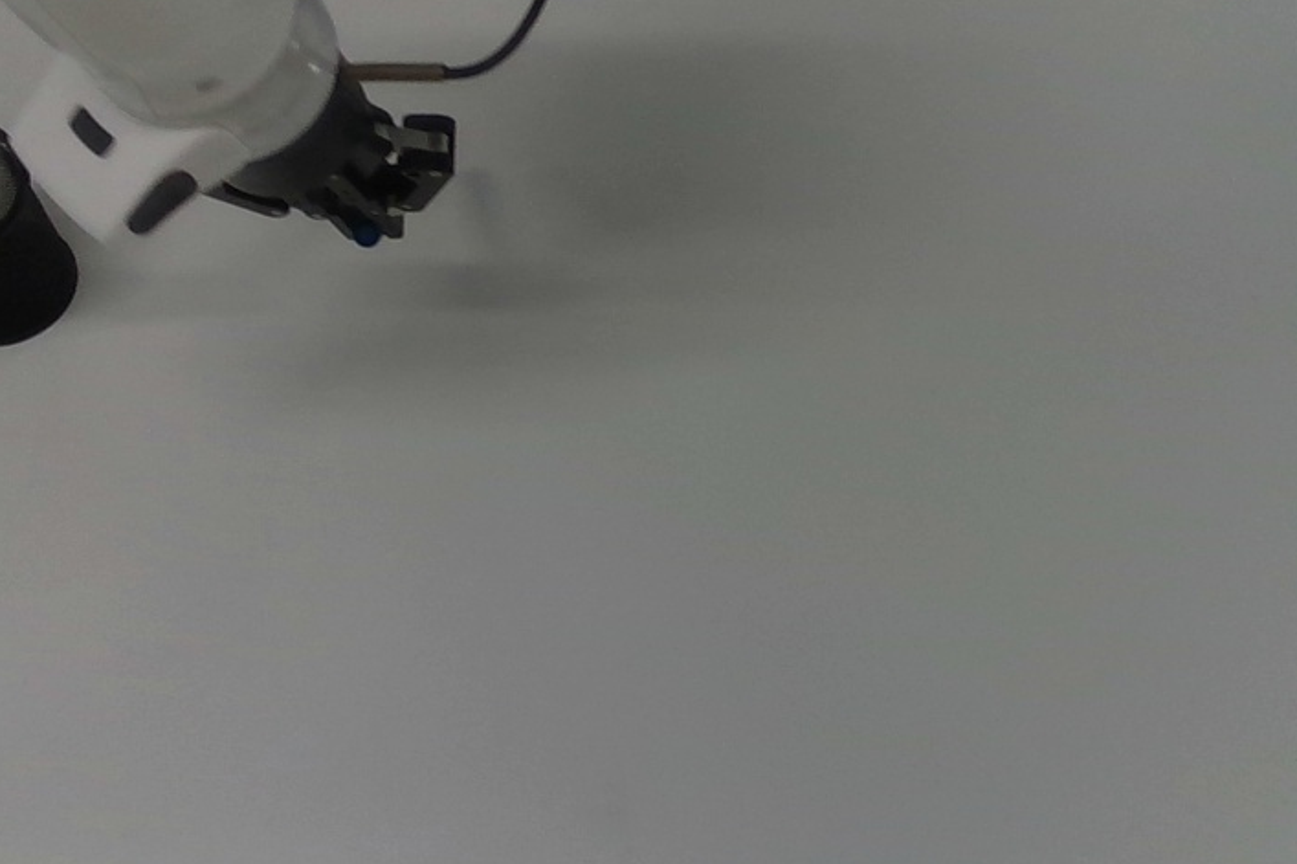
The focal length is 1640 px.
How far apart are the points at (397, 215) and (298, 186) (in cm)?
11.7
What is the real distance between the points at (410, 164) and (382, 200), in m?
0.043
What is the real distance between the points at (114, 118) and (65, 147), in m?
0.026
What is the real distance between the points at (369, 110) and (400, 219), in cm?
11.2
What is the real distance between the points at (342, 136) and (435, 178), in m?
0.067
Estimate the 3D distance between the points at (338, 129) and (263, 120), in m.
0.061
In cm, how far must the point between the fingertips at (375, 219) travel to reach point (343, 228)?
2.4
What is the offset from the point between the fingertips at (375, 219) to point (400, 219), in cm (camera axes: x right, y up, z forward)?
1.7, -0.3, -2.0
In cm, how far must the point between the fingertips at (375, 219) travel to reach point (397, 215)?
3.2
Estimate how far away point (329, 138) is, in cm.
67.8
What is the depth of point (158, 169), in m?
0.616
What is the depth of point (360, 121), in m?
0.701
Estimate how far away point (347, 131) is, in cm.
69.0
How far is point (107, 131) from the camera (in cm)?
62.0
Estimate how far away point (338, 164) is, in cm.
69.8
